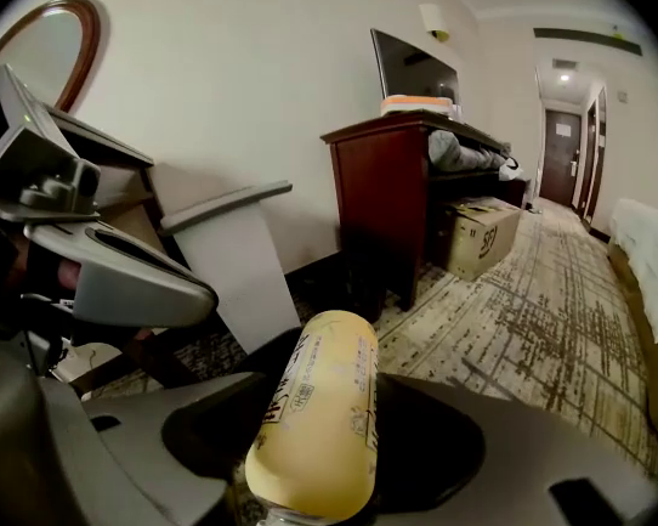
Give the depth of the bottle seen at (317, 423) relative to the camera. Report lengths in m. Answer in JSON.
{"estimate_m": 0.059}
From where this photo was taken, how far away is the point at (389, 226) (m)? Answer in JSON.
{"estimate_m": 0.645}
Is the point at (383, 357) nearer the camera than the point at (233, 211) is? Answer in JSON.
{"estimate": false}
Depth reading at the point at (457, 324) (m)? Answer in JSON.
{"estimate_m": 0.611}
